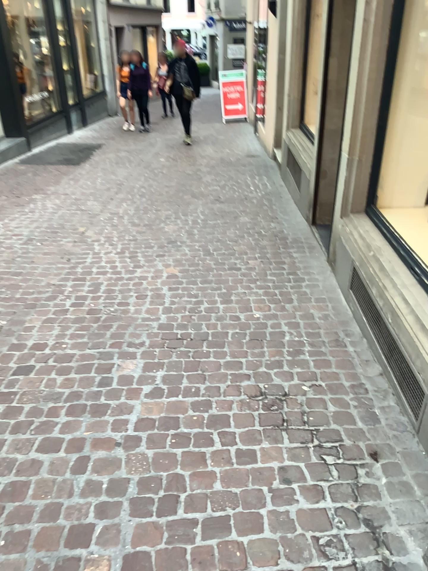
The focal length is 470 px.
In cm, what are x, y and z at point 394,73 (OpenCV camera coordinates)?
(108, -122, 282)

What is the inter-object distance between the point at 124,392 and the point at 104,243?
2.20m

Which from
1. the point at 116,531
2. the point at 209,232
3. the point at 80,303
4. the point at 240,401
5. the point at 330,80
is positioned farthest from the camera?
the point at 209,232

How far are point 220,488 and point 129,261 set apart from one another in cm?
239

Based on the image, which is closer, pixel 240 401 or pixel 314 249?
pixel 240 401

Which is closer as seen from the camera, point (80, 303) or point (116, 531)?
point (116, 531)

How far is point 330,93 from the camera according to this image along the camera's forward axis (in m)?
3.77

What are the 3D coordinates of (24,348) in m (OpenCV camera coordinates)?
(-1.07, 0.39, 2.68)

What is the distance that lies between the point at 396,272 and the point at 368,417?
754 mm

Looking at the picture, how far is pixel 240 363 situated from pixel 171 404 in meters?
0.46

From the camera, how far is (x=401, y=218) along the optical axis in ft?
9.57

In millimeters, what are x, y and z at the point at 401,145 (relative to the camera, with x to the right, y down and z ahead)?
(1170, -834, 2943)

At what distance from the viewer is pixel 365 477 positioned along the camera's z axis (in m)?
1.75

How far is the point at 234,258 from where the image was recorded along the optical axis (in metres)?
3.79

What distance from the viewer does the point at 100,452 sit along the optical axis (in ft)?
6.30

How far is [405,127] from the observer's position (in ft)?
9.48

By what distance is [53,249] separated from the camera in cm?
412

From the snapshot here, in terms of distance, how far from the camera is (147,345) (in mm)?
2662

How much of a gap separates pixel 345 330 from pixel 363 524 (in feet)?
4.18

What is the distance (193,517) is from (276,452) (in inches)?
16.9

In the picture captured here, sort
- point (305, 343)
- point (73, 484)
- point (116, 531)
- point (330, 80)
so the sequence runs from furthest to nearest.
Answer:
1. point (330, 80)
2. point (305, 343)
3. point (73, 484)
4. point (116, 531)

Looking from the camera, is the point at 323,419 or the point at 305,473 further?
the point at 323,419

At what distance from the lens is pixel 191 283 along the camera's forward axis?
3.40 meters
